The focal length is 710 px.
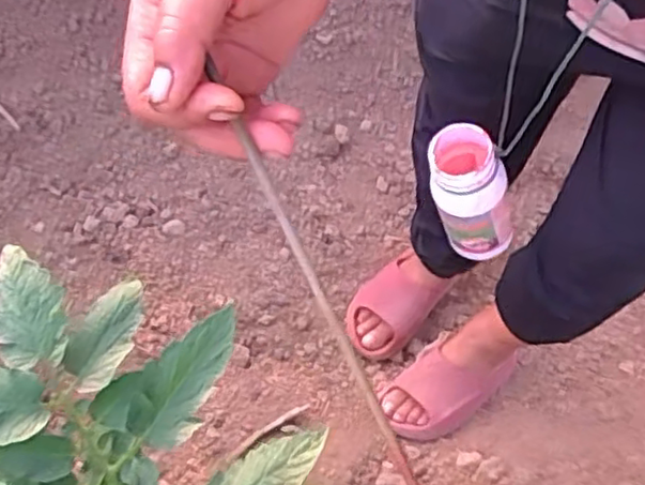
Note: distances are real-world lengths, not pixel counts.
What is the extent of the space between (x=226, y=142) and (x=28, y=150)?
1013 millimetres

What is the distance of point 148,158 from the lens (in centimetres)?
122.7

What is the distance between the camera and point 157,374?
1.618ft

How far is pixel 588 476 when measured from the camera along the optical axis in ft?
3.117

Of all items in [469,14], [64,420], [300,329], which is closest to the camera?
[64,420]

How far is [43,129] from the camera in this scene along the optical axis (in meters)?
1.223

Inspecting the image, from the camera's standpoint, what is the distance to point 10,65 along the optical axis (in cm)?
124.9

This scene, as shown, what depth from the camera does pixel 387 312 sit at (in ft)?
3.644

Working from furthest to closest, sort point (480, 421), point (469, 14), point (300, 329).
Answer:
point (300, 329), point (480, 421), point (469, 14)

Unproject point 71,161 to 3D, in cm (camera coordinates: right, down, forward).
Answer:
(-43.1, -13.9, 121.5)

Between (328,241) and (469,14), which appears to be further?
(328,241)

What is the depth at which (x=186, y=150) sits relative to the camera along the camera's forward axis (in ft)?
4.038

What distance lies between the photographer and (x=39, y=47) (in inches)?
49.42

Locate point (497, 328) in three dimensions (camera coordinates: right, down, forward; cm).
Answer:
(24.9, 12.2, 100.5)

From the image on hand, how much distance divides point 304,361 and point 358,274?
17.4 centimetres

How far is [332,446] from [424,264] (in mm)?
316

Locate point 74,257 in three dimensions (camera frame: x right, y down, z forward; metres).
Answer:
(-0.405, 0.024, 1.154)

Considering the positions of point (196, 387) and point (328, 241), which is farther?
point (328, 241)

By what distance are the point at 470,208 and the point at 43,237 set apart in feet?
3.048

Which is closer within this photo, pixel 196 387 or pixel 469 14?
pixel 196 387

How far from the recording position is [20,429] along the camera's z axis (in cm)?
45.4

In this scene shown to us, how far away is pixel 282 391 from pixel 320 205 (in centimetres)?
33.7

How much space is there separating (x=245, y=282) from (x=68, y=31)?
0.545m
